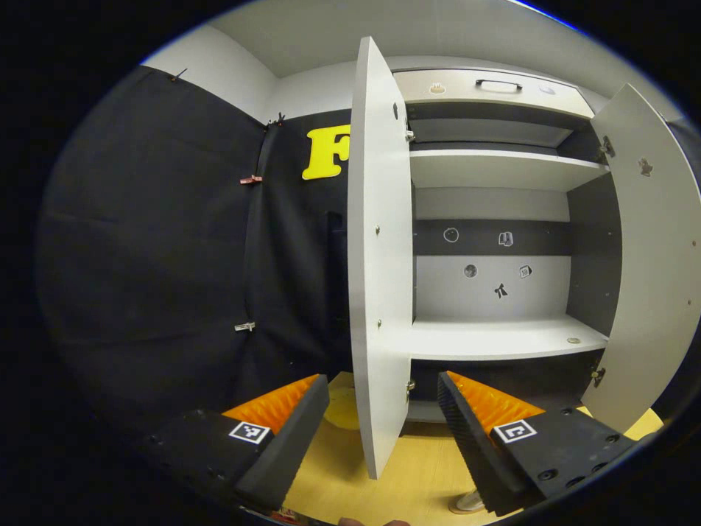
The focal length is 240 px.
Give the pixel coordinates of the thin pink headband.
This image doesn't seem to have a thin pink headband in it.
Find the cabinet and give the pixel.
(493, 219)
